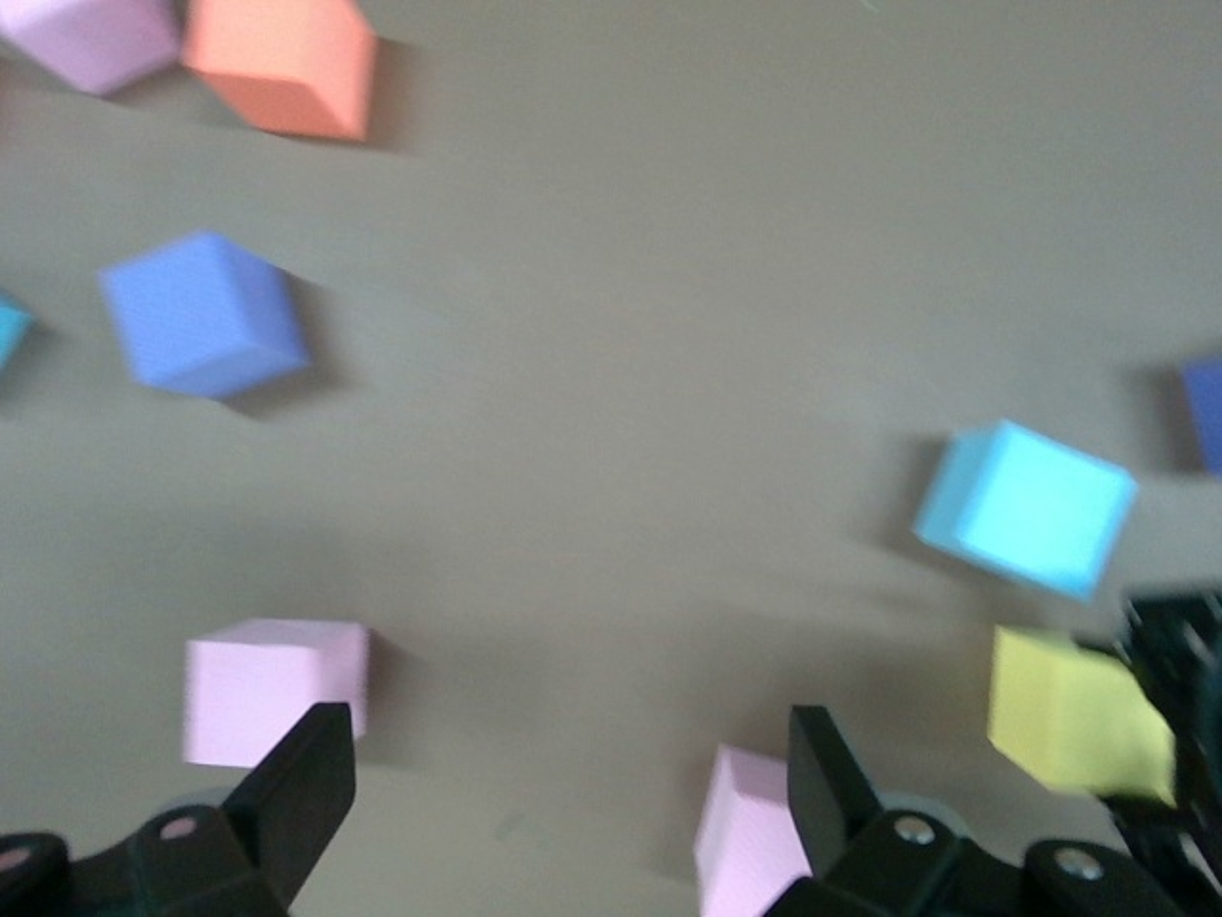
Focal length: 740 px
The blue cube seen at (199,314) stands six centimetres high.
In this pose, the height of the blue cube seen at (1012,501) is six centimetres.
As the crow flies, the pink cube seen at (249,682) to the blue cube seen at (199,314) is eighteen centimetres.
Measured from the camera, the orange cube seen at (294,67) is thirty-six centimetres away.
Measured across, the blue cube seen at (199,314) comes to nine centimetres.
